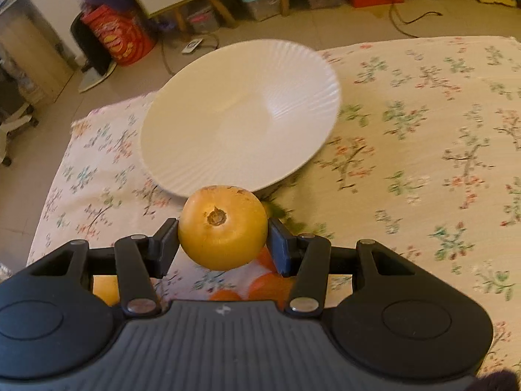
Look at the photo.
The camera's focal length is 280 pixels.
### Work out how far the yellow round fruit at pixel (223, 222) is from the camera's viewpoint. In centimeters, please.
Approximately 12.2 centimeters.

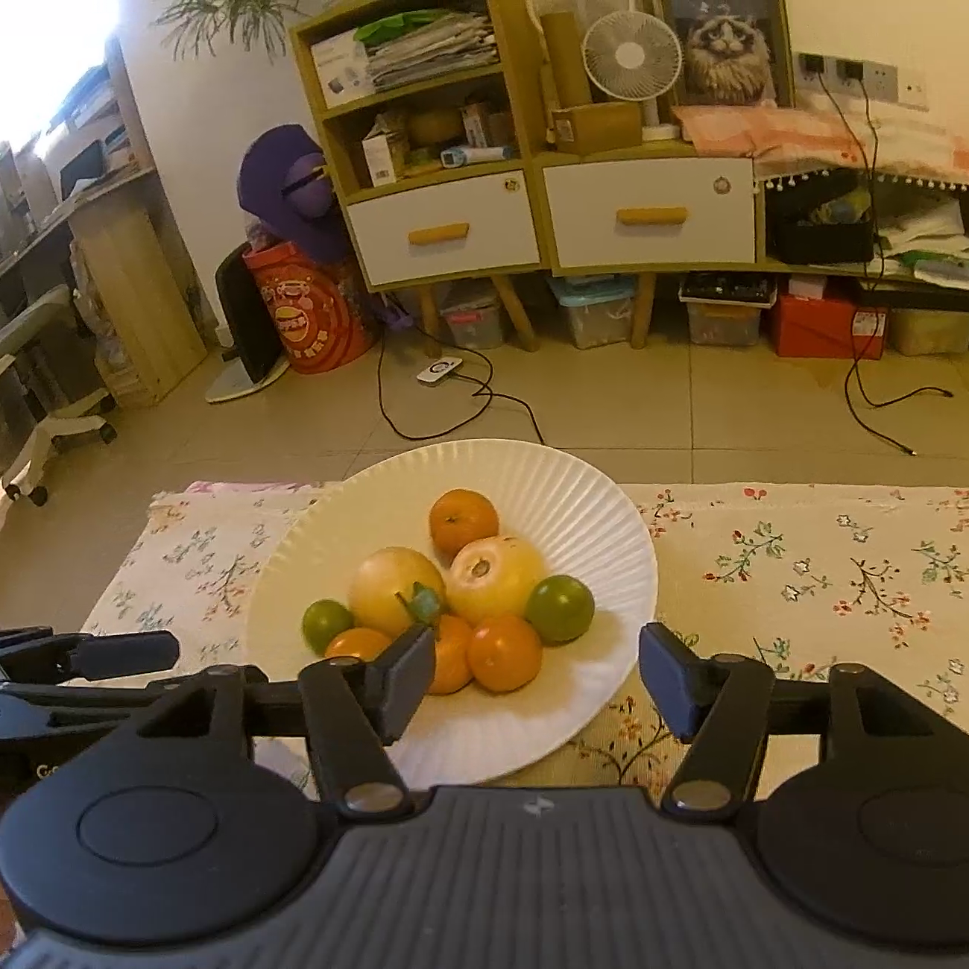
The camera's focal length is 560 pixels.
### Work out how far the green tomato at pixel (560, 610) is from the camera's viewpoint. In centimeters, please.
Approximately 23.6 centimeters.

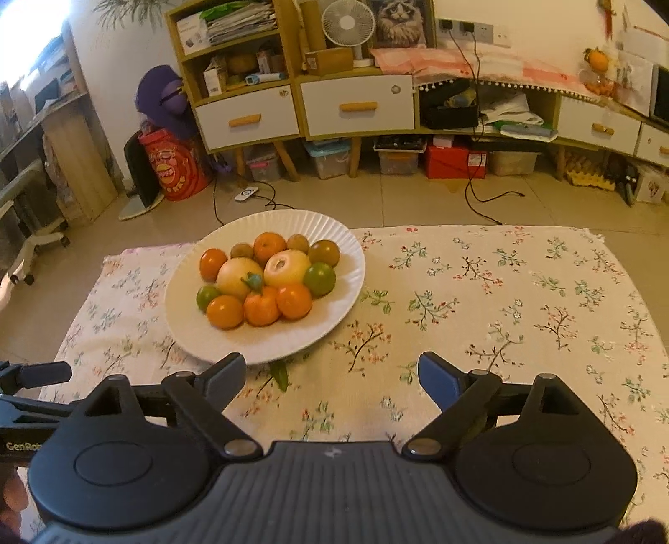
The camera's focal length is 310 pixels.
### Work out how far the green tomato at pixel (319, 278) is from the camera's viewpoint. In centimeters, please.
Approximately 28.4 centimeters.

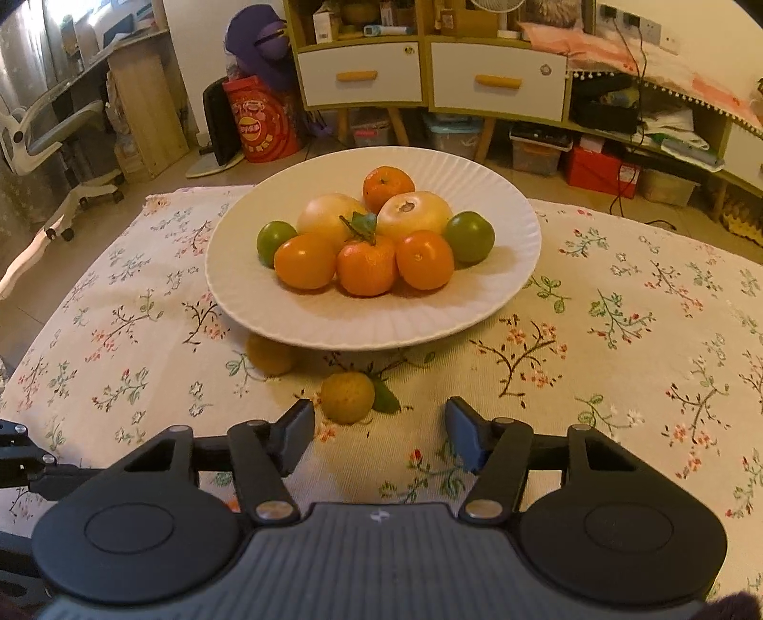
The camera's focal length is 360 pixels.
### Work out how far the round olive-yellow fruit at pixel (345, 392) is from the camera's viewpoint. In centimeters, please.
Approximately 16.0 centimeters.

